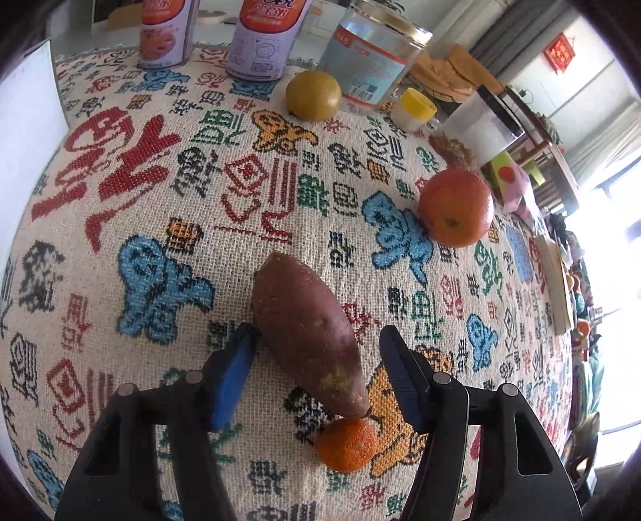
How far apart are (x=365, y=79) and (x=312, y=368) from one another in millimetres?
250

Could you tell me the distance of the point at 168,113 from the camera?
0.149 metres

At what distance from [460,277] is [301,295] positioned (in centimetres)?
17.5

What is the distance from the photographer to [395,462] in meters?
0.123

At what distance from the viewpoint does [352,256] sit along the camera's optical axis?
0.542 feet

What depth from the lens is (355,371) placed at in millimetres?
110

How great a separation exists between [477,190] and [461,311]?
10.5 centimetres

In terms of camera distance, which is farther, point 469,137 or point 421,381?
point 469,137

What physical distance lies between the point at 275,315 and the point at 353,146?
17.7cm

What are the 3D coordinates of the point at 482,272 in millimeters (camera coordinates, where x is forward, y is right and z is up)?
(226, 179, -8)

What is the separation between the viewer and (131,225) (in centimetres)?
11.5

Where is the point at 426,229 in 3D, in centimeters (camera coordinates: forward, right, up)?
(20.0, 9.5, 3.2)

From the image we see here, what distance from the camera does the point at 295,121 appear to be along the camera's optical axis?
0.641 ft

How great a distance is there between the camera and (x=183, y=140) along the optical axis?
147mm

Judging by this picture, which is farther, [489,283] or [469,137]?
[469,137]

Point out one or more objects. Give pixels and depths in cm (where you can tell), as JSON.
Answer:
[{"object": "yellow-lidded pot", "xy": [414, 108], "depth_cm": 23.7}, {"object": "yellow-green fruit", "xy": [313, 95], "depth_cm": 17.2}, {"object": "red apple", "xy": [454, 206], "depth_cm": 16.5}, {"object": "white board", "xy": [28, 120]}, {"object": "clear canister", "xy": [476, 132]}, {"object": "small orange", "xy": [346, 445], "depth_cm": 9.8}]

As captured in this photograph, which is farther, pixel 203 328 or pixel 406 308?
pixel 406 308

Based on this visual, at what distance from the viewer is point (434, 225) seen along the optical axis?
18.5cm
